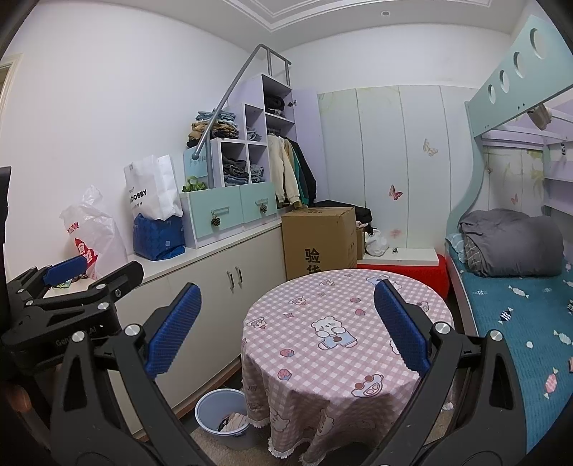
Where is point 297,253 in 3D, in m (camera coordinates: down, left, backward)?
(0.228, -0.068, -1.512)

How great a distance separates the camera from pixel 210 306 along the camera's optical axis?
1.005 m

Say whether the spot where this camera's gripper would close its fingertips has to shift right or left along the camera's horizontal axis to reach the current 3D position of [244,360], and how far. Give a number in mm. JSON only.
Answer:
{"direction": "left", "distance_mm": 105}

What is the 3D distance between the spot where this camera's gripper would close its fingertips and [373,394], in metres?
0.335

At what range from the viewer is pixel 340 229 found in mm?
1337

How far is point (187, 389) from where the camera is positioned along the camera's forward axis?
31.45 inches

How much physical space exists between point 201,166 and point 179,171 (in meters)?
0.202

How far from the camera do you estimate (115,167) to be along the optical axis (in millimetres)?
950

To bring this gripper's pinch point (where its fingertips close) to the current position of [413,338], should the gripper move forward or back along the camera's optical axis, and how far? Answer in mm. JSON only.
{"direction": "back", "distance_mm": 58}

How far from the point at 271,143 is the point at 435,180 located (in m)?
1.400

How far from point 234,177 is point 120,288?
4.133 ft

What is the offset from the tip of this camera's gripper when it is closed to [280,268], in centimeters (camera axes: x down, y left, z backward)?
(30.1, 5.5, -141.7)

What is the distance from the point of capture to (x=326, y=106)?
187.3 cm

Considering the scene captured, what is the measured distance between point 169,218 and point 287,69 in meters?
1.870

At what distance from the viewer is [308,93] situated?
6.041 feet

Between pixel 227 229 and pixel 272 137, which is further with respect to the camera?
pixel 272 137

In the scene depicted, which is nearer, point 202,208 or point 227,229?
point 202,208

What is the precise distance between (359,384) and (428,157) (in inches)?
71.91

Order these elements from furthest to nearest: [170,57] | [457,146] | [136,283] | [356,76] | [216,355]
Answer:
[356,76]
[457,146]
[170,57]
[216,355]
[136,283]

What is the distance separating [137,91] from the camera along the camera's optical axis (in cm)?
98.8

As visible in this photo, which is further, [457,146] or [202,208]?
[457,146]

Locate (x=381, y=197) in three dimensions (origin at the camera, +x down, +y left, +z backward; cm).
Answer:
(-20.6, -82.9, -182.1)

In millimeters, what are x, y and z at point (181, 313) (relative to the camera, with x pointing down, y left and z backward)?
(45, 52, -92)

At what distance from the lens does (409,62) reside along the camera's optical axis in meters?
1.396

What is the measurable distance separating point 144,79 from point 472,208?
2.686m

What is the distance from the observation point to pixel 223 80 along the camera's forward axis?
5.297ft

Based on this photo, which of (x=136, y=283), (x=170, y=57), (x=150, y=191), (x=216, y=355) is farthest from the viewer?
(x=170, y=57)
